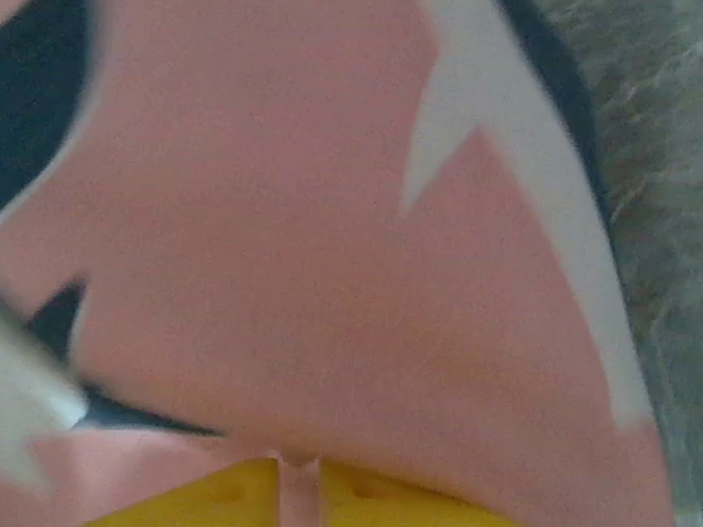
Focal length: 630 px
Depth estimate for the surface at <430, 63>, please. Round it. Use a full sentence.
The camera is separated from the surface at <430, 63> by 4 in.
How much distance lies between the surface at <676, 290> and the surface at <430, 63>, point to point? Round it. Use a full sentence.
From the surface at <676, 290> to the surface at <430, 63> it is 2 in.
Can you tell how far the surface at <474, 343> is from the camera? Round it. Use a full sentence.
The distance between the lens and the surface at <474, 343> is 4 in.
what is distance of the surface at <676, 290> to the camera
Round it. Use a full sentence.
The surface at <676, 290> sits 4 in from the camera.
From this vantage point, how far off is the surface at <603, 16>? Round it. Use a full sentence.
The surface at <603, 16> sits 4 in from the camera.
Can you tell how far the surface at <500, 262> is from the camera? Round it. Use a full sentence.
The estimated depth of the surface at <500, 262> from the camera is 4 in.
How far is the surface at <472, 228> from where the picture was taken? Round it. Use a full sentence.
The camera is separated from the surface at <472, 228> by 4 in.
